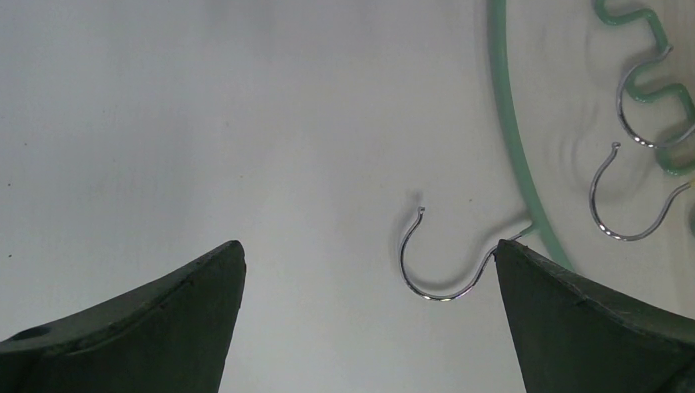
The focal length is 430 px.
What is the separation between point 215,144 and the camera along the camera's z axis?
24.4cm

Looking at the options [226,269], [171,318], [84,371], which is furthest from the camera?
[226,269]

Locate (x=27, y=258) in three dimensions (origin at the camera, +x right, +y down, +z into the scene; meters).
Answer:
(-0.175, 0.034, 0.246)

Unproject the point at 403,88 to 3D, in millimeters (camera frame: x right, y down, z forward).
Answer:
(32, -61, 242)

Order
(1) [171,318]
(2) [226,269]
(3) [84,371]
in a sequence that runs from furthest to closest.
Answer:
(2) [226,269] > (1) [171,318] > (3) [84,371]

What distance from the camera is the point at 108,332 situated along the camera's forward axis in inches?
3.02

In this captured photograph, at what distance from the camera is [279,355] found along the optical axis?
0.810ft

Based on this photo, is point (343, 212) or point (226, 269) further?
point (343, 212)

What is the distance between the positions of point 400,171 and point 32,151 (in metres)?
0.202

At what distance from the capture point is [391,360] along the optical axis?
247 mm

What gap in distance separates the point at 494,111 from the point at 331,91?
0.094 meters

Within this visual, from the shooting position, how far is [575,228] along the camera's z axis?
245 mm

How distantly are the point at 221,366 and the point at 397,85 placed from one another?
0.173 metres

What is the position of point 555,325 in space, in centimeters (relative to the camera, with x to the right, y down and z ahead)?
(5.0, 3.1, 9.9)

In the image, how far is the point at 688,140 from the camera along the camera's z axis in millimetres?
242

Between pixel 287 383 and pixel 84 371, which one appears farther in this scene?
pixel 287 383

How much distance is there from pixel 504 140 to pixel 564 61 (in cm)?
5.8

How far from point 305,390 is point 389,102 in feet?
0.563

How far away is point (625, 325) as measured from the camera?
7.3 cm

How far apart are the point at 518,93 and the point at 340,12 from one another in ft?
0.366

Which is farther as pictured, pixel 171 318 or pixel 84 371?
pixel 171 318

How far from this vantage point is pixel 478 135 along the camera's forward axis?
24.3 centimetres

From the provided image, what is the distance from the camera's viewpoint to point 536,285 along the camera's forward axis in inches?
4.37
